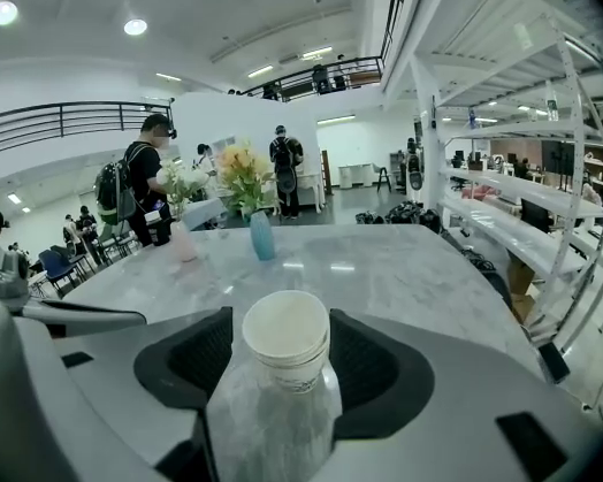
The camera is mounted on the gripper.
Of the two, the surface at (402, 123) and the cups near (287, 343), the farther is the surface at (402, 123).
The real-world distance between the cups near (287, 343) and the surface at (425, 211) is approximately 2.7 metres.
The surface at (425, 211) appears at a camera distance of 2.2 metres.
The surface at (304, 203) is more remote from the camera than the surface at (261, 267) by 2.9 metres.
